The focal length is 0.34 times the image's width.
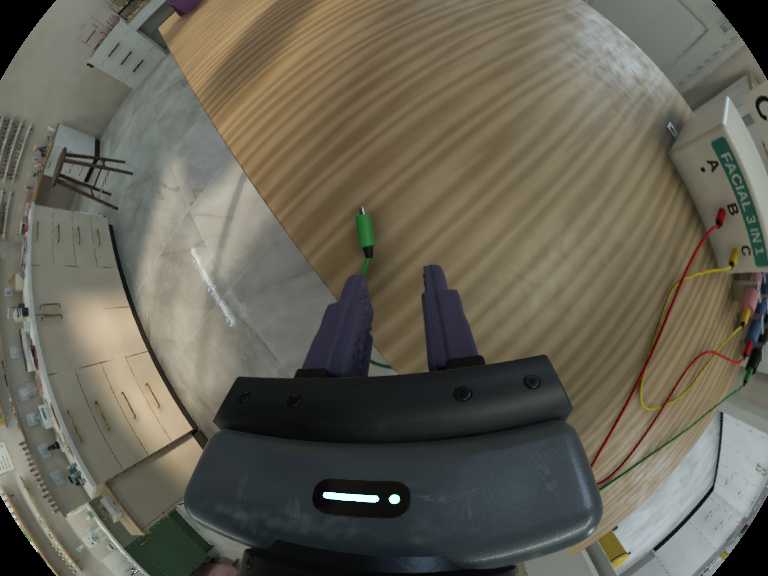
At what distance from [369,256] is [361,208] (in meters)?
0.044

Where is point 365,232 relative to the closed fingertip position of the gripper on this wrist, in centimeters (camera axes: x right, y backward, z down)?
(-2.3, -6.6, -4.9)

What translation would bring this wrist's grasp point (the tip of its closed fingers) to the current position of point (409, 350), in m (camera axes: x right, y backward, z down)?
(0.015, -0.077, 0.054)

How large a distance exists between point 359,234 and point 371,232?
1.0 centimetres

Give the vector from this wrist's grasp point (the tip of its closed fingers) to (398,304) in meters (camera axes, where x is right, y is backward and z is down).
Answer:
(0.005, -0.077, 0.013)

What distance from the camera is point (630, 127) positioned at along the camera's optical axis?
185 millimetres

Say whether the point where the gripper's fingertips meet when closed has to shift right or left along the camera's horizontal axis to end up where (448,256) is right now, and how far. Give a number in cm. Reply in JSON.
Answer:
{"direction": "right", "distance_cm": 4.9}

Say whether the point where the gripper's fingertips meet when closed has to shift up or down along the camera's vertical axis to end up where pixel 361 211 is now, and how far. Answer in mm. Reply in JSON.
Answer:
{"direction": "up", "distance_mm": 69}

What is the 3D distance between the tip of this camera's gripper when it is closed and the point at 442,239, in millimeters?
94

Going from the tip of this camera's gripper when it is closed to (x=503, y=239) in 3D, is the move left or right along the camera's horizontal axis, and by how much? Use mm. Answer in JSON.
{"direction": "right", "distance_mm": 100}

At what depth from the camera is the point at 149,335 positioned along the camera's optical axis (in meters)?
1.327

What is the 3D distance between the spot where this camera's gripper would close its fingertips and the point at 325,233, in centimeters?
11.8

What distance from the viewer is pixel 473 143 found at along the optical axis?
0.218 m

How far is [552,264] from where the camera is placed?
210 millimetres

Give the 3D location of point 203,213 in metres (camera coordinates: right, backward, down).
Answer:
(-1.039, -1.226, -0.429)

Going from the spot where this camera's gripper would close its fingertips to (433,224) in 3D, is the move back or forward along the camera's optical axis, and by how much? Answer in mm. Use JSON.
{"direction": "forward", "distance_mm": 72}

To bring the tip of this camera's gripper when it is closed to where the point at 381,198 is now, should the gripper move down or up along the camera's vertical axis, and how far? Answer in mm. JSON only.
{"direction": "up", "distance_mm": 83}

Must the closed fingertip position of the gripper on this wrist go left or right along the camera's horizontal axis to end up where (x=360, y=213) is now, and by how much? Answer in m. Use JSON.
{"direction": "left", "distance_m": 0.028}

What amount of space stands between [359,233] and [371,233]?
1.0 centimetres

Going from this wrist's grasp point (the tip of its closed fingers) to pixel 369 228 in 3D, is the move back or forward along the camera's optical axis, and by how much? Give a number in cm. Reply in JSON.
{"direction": "forward", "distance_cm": 6.8}
